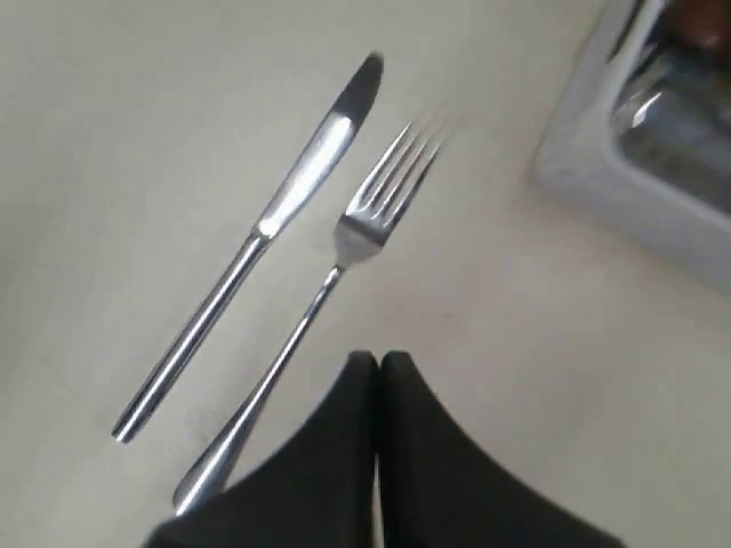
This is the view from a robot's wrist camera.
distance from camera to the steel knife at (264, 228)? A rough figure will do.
270 mm
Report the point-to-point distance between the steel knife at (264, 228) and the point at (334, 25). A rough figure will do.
103 mm
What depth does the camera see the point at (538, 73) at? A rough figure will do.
276 mm
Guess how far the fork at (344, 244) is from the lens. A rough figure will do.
272 mm
